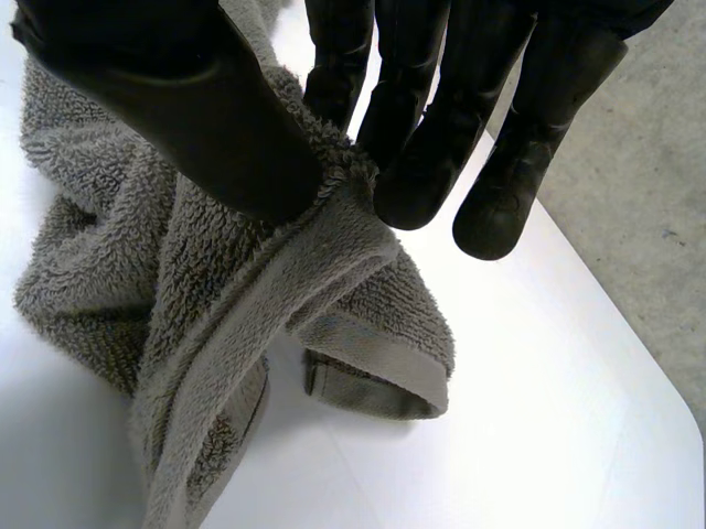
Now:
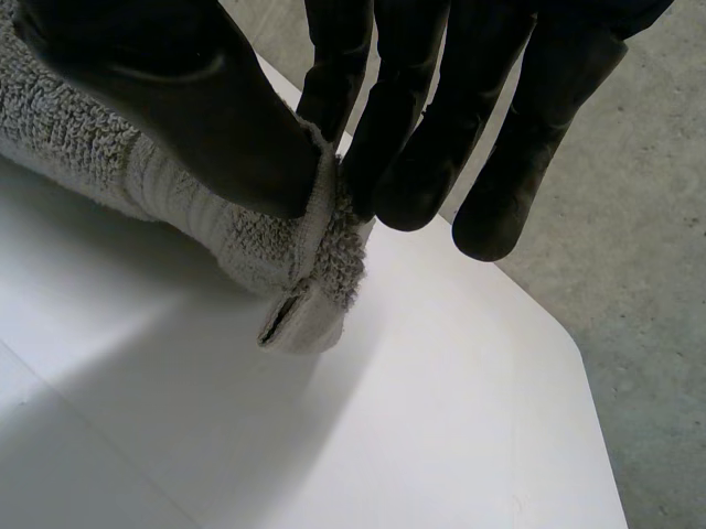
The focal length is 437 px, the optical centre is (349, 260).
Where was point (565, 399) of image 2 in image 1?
[670, 482]
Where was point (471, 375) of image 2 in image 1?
[575, 423]
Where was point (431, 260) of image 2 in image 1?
[562, 303]
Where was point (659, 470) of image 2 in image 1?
out of view
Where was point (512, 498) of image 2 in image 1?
out of view
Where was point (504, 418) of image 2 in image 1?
[598, 474]
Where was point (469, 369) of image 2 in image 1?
[574, 417]
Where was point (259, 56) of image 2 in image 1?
hidden
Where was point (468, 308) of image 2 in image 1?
[587, 359]
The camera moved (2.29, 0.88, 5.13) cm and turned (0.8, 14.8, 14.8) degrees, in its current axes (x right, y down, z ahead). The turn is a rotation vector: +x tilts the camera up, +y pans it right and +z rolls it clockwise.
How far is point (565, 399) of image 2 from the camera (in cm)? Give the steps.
In image 1: (670, 482)
Lens distortion: small
Without the rotation = (670, 482) rotated by (-0.8, -14.8, -14.8) degrees = (561, 393)
Parallax in y = 393 - 399 = -6 px, too small to triangulate
Depth ≈ 44.4 cm
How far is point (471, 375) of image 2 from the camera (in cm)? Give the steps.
In image 1: (575, 423)
Lens distortion: small
Without the rotation = (575, 423) rotated by (-0.8, -14.8, -14.8) degrees = (478, 370)
Parallax in x = 478 - 471 = 7 px, too small to triangulate
Depth ≈ 34.8 cm
